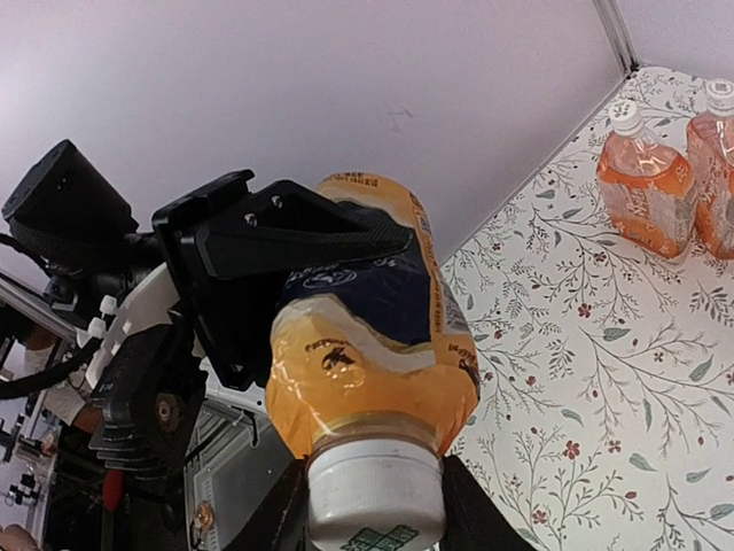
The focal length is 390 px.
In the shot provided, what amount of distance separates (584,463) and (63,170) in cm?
47.4

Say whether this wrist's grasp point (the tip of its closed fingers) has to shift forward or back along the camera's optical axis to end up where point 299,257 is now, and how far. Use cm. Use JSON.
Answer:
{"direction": "forward", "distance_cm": 5.2}

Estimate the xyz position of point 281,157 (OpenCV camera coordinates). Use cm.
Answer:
(-11.8, -15.7, 50.7)

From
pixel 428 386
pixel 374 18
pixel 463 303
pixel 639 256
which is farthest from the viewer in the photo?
pixel 463 303

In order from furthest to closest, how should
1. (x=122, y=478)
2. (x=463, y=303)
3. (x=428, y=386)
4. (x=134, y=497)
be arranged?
(x=134, y=497) → (x=122, y=478) → (x=463, y=303) → (x=428, y=386)

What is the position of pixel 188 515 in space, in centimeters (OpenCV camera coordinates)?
(-39.1, 52.6, 67.6)

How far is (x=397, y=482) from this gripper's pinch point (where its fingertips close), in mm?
29

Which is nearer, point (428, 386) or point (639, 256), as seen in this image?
point (428, 386)

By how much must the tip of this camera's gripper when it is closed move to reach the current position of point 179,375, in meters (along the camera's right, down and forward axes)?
(-0.070, -0.015, 0.035)

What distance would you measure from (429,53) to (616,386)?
48.6cm

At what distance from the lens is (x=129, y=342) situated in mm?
120

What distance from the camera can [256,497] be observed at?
58.9 centimetres

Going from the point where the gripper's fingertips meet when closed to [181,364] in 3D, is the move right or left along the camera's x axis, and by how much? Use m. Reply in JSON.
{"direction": "left", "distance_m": 0.070}

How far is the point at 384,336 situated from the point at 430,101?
51.2 centimetres

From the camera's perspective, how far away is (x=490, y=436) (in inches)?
16.10

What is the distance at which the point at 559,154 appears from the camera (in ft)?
1.851

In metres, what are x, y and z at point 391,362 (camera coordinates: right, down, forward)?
(0.005, 0.021, 0.090)

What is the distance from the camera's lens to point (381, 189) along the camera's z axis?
0.634 ft

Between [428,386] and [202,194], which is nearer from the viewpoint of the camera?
[428,386]

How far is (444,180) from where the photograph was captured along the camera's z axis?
0.600 m

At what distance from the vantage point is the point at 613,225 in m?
0.425

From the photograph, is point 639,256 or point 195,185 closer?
point 639,256

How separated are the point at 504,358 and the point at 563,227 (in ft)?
0.661

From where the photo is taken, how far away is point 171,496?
214.1cm

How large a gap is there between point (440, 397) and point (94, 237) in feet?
0.613

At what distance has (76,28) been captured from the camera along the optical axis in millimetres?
319

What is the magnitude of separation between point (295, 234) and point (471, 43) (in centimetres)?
50.9
